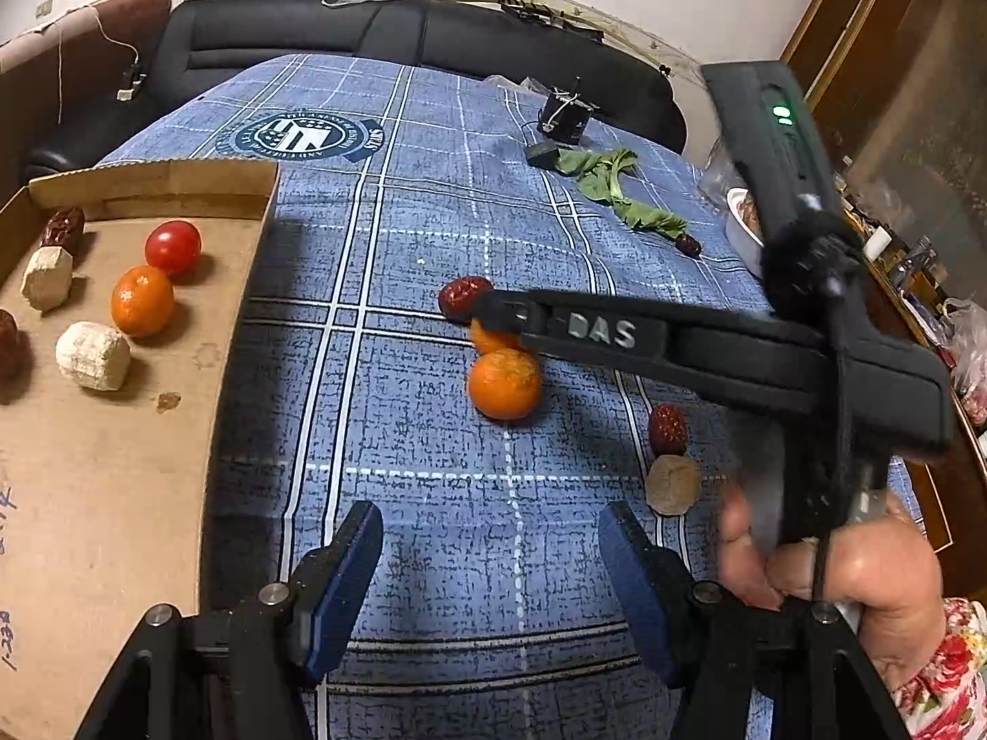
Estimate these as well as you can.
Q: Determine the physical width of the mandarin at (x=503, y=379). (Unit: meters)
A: Approx. 0.03 m.
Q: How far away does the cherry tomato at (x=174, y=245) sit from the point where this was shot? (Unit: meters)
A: Approx. 0.15 m.
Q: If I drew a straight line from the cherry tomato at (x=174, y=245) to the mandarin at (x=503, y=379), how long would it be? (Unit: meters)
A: Approx. 0.17 m.
